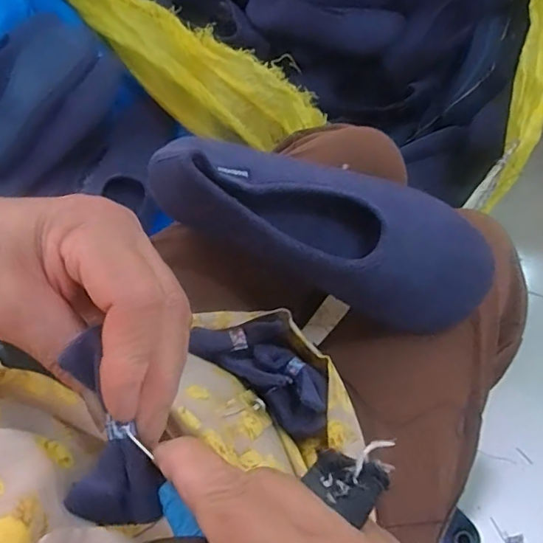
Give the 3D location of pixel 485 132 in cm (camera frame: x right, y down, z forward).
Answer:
(33.7, -21.9, 79.7)

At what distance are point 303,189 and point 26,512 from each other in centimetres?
26.9

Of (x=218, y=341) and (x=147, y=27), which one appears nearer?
(x=218, y=341)

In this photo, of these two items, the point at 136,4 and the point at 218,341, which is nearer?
the point at 218,341

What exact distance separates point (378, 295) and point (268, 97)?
39.1 cm

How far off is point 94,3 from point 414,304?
0.738m

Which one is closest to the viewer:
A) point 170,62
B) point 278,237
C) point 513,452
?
point 278,237

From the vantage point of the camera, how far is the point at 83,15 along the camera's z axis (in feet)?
2.666

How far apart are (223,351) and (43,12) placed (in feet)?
2.396

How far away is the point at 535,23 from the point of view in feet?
2.384

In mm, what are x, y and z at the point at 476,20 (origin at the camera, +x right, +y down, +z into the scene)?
(336, -410, 826)

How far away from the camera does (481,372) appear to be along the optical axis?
1.256 ft

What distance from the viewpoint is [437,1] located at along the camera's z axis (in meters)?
0.839

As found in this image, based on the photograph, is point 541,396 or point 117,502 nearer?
point 117,502

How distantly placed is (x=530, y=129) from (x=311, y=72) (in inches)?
14.65

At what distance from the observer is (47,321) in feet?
0.642

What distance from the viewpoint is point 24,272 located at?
0.634 feet

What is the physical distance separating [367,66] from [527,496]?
0.739m

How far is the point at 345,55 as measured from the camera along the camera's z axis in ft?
2.848

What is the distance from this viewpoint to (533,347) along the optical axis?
2.778ft

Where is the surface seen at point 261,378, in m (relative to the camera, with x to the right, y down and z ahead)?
(-0.007, 0.075, 0.355)

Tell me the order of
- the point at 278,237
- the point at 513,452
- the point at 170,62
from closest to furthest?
the point at 278,237
the point at 170,62
the point at 513,452

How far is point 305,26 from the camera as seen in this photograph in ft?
2.827
